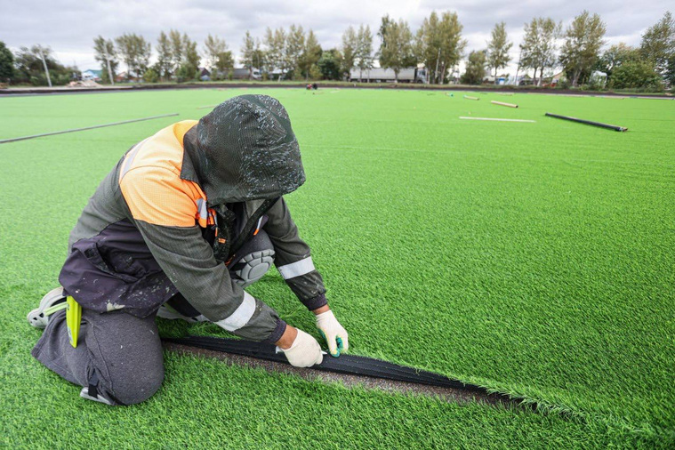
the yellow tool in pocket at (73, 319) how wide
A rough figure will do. Approximately 41 millimetres.
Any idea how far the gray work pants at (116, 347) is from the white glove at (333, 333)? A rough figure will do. They're about 590 millimetres apart.
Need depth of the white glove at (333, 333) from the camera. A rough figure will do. The camera is 1215 millimetres from the white glove at (333, 333).
